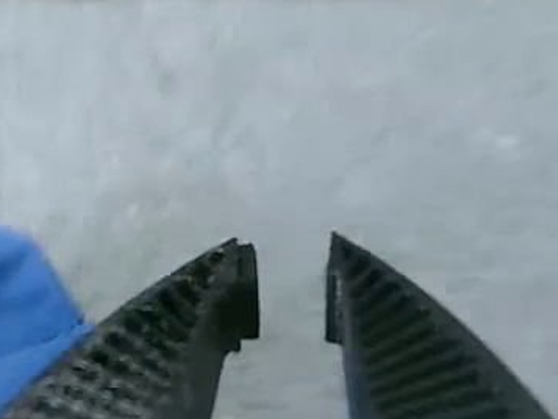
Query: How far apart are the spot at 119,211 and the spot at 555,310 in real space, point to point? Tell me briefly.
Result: ~22.2 cm
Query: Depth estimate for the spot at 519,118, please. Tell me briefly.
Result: About 35.2 cm from the camera.
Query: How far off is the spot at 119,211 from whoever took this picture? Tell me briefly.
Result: 38.5 cm from the camera.
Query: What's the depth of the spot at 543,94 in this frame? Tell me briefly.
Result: Estimated at 35.3 cm.
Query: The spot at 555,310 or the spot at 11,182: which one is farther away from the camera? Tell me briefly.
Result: Probably the spot at 11,182.
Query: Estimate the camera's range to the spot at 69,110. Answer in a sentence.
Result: It's about 41.3 cm away.
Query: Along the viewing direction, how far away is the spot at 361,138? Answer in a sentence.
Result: The depth is 36.8 cm.
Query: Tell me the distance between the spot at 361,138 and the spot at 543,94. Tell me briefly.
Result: About 9.3 cm, straight-line.
